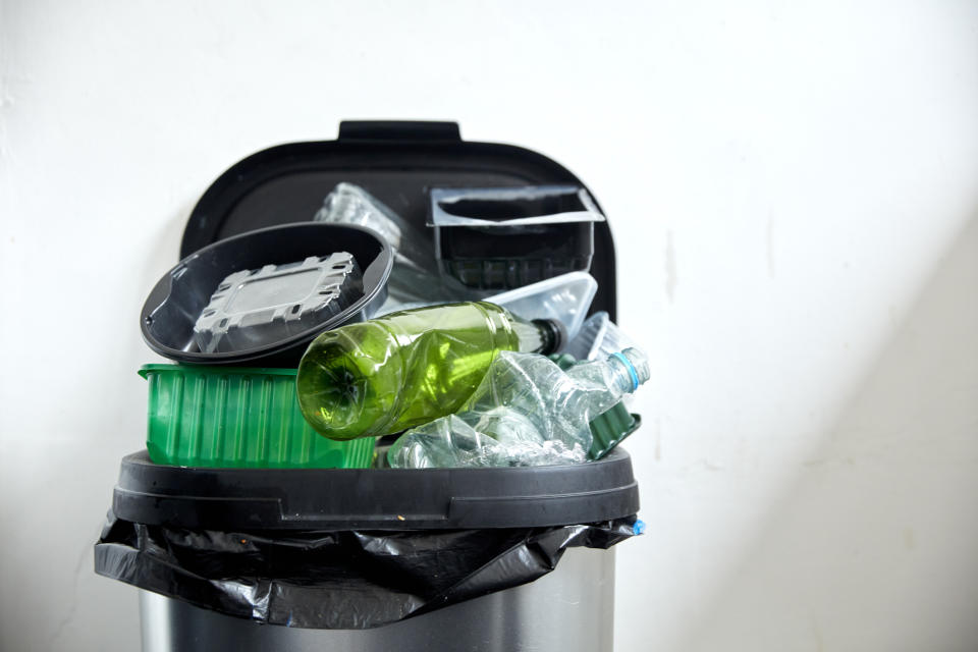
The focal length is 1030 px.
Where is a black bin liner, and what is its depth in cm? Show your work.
Pixel: (356, 537)
Edge pixels: (95, 549), (633, 521)
Size in the image = √((633 − 95)² + (549 − 521)²) = 539 px
True size ≈ 41.0 cm
Distance from the camera = focal length × true size / size in the image = 1030 × 41.0 / 539 = 78.3 cm
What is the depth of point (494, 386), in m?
0.899
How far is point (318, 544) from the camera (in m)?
0.781
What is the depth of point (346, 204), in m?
1.110
